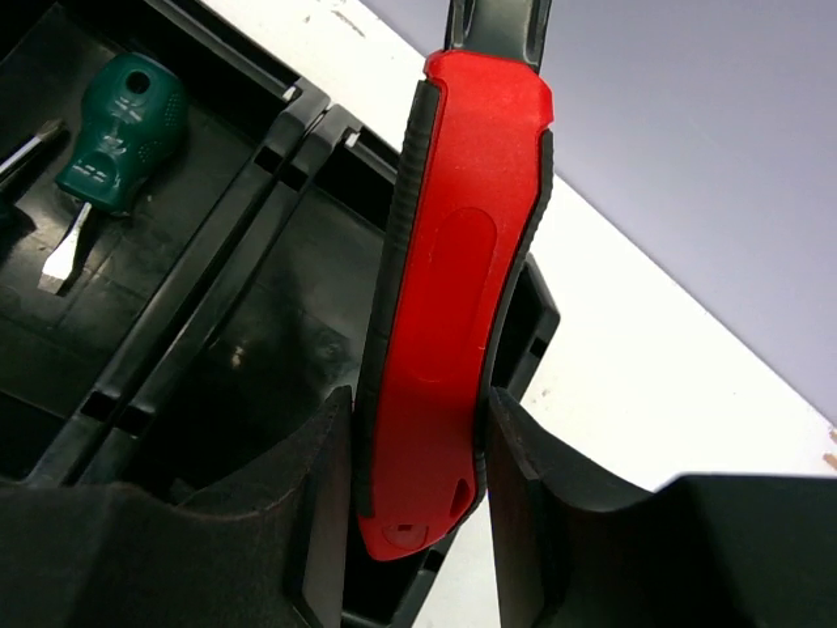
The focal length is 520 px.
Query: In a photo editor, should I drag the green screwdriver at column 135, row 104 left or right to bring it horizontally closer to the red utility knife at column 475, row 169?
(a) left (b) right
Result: b
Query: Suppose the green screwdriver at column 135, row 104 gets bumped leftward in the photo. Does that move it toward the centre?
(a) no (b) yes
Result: a
